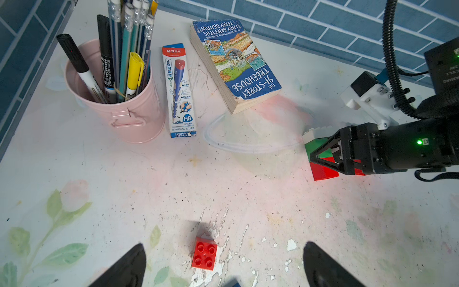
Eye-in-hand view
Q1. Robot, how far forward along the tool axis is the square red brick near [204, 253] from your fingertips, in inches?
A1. 3.3

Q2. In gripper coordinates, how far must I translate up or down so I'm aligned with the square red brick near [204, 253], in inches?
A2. down 5.3

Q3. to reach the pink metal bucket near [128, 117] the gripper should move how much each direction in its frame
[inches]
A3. left 4.8, then up 1.3, then forward 5.6

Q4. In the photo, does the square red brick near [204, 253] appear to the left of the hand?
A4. Yes

